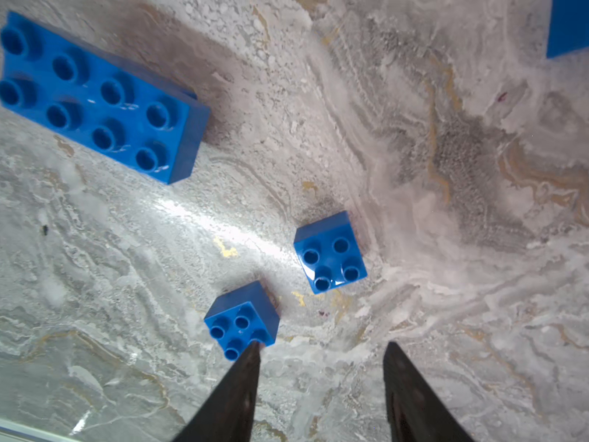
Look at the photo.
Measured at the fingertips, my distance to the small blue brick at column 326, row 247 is 4.8 cm.
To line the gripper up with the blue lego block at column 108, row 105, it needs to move 7.5 cm to the left.
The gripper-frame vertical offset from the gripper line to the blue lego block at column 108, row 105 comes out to 8.2 cm up.
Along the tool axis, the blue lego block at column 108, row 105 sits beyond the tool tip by 3.1 cm.
